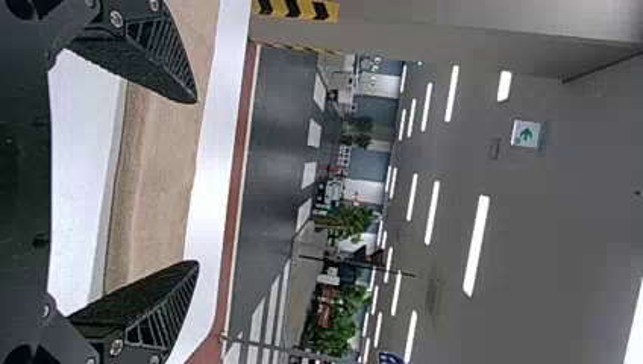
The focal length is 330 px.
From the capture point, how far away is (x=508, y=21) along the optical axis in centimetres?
201.2

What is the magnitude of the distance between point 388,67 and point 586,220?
36.255 feet

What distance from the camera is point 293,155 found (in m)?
5.591

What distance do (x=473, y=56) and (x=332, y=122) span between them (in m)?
8.529

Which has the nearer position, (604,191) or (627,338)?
(627,338)

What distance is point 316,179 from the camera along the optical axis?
29.550ft

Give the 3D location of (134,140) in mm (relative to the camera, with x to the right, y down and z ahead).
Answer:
(-207, -43, 353)

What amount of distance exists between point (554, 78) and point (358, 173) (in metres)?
10.887

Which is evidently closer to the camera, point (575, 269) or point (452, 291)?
point (575, 269)

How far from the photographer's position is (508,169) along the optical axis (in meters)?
3.575

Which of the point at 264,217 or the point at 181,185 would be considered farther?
the point at 264,217

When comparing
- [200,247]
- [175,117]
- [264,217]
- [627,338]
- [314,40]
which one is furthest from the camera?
[264,217]

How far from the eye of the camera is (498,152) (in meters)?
3.899

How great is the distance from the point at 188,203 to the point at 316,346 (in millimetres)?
10411

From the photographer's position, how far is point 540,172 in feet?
9.619

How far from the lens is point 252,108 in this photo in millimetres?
3292

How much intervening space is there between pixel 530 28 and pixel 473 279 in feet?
10.126

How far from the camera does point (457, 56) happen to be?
8.420 ft

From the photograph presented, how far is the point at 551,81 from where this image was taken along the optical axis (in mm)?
2958

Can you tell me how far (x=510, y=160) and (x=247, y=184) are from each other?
2.846 metres

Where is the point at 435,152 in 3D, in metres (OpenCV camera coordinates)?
(2.374, -0.610, 7.130)

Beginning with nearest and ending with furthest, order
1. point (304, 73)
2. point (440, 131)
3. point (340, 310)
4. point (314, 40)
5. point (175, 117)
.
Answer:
point (175, 117)
point (314, 40)
point (304, 73)
point (440, 131)
point (340, 310)

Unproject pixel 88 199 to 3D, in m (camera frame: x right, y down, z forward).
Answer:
(-0.237, 0.019, 0.325)
